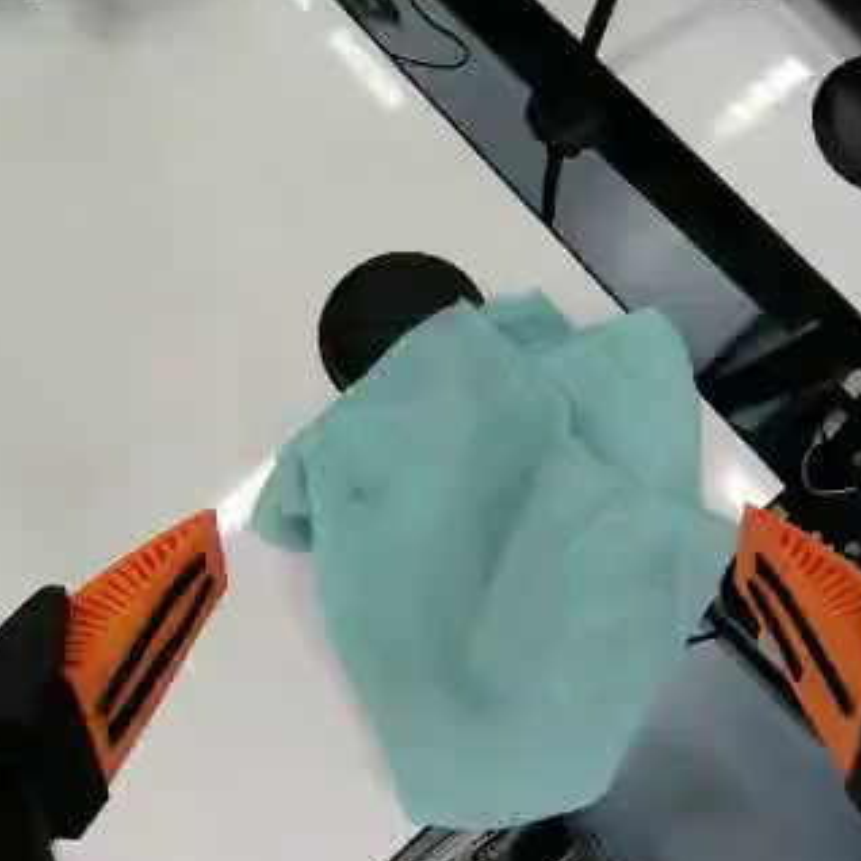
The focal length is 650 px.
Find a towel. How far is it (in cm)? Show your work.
Position in the image: (496, 548)
Opposite edges: (411, 330), (632, 740)
Size in the image = sqrt((632 - 411)**2 + (740 - 330)**2) = 466 px
True size ~ 20.4 cm
Depth = focal length * true size / size in the image = 650 * 20.4 / 466 = 28.5 cm
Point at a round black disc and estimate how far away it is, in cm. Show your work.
Position in the image: (396, 310)
Opposite edges: (318, 348), (450, 263)
Size in the image = sqrt((450 - 318)**2 + (348 - 263)**2) = 157 px
True size ~ 8.1 cm
Depth = focal length * true size / size in the image = 650 * 8.1 / 157 = 33.5 cm
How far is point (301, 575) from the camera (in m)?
0.31
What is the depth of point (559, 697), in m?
0.27
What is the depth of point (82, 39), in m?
0.36
